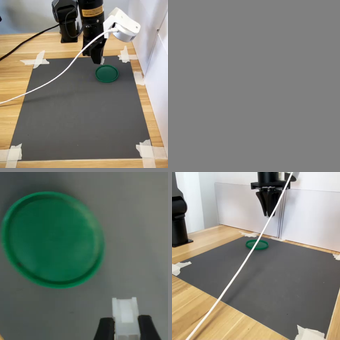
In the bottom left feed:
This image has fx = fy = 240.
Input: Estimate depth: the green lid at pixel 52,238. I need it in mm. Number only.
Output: 218
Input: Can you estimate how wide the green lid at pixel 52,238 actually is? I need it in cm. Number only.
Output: 8.9
